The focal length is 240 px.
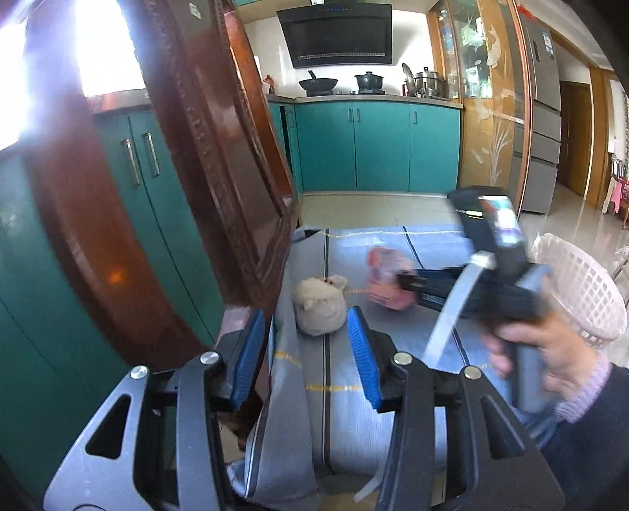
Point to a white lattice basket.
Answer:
(577, 291)

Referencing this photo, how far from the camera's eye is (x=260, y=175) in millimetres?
300

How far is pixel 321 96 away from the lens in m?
1.475

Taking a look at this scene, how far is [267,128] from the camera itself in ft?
1.211

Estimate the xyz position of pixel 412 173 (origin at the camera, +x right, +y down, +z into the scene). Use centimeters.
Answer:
(82.6, -61.4, 166.6)

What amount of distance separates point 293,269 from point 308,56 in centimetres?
214.4

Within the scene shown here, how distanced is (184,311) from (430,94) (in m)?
2.200

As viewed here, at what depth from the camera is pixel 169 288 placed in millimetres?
485

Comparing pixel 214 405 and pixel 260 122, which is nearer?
pixel 214 405

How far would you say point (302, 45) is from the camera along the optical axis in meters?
1.503

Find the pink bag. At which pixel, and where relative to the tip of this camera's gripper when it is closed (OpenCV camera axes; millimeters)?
[383,275], offset (88, -9, 132)

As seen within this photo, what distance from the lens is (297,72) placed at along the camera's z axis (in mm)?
1767

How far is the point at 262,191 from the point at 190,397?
0.271m

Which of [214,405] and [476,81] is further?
[476,81]

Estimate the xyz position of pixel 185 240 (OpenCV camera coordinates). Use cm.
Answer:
(-30.1, -3.1, 55.6)

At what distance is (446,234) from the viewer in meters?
0.439

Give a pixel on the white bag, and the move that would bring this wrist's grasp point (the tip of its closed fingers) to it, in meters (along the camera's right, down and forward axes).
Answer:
[320, 308], offset (0.017, 0.027, 0.133)

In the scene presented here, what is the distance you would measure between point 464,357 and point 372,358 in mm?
232

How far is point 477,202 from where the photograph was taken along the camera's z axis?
14.1 cm

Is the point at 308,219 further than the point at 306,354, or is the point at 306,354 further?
the point at 308,219
